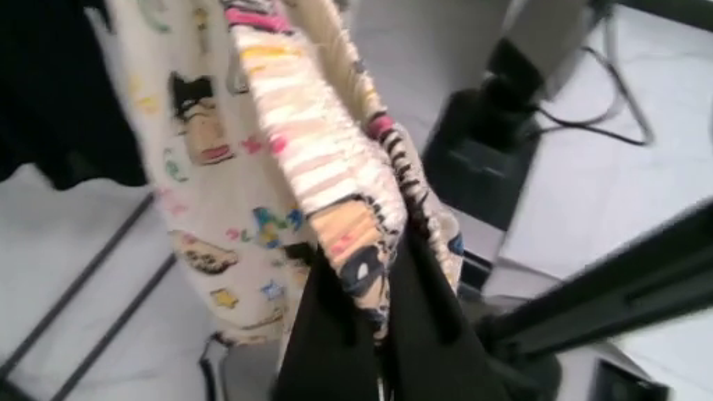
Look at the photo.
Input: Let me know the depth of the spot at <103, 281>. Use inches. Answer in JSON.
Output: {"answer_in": 40.2}
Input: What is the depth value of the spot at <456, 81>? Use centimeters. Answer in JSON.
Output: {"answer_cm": 143.7}
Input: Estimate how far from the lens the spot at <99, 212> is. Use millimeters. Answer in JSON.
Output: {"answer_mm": 1116}
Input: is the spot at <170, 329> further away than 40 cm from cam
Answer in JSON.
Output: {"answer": true}
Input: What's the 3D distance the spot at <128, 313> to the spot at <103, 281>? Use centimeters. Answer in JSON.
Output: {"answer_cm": 10.9}
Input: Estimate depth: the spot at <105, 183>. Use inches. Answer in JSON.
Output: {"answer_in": 45.8}
